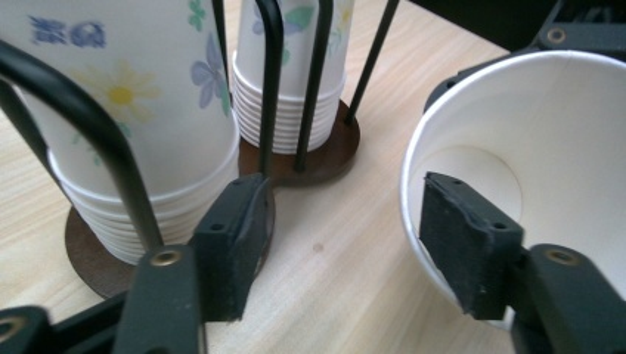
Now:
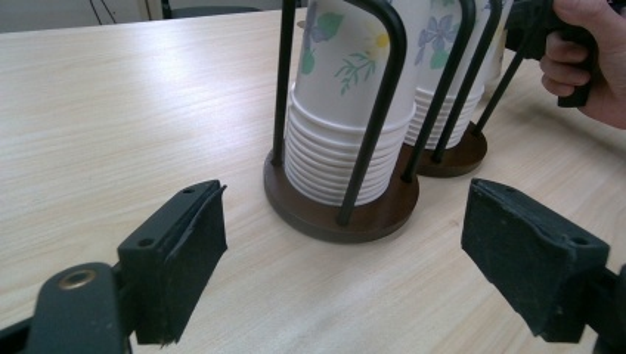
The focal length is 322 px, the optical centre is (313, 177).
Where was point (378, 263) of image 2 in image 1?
[224, 327]
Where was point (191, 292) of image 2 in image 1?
on the gripper
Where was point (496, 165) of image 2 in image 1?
[371, 157]
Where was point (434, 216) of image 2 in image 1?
[296, 242]
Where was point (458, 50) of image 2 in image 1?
[268, 72]
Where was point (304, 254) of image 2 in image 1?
hidden
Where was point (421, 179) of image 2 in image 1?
[283, 193]
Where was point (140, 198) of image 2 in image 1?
out of view
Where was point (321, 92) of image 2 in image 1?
[68, 161]
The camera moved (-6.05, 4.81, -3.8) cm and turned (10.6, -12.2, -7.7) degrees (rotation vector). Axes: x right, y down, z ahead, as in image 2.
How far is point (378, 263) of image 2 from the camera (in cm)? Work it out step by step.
In image 1: (224, 327)
Lens distortion: small
Without the rotation = (224, 327) rotated by (-10.6, 12.2, 7.7) degrees = (265, 388)
Disparity in y = 388 - 263 = 125 px
Pixels from centre = 388 - 177 = 211 px
Depth = (focal length · move down - pixels from centre · move ahead) / disparity = (322 · 4.81 - 211 · (-3.8)) / 125 = (1548.82 - (-801.8)) / 125 = 2350.62 / 125 = 18.8 cm
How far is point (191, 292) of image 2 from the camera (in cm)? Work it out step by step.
In image 1: it moves with the camera, so can't triangulate
Estimated depth ≈ 7.6 cm
